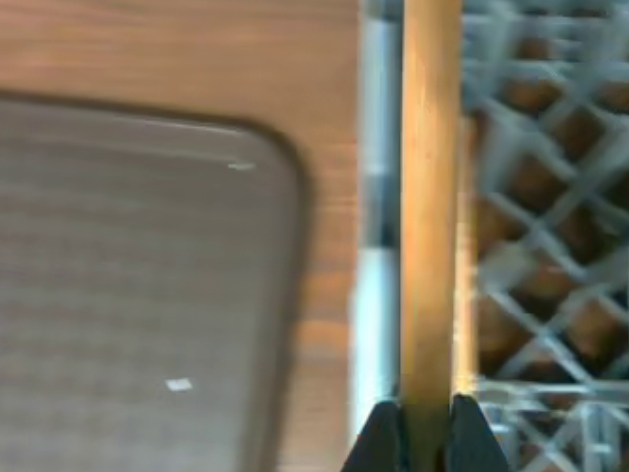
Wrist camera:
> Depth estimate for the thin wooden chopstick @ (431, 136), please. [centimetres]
7.8cm
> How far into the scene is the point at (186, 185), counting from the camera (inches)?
13.5in
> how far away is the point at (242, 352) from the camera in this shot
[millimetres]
317mm
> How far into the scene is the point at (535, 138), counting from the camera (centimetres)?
31.4cm
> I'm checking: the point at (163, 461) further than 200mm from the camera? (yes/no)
yes
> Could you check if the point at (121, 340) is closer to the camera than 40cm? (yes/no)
yes
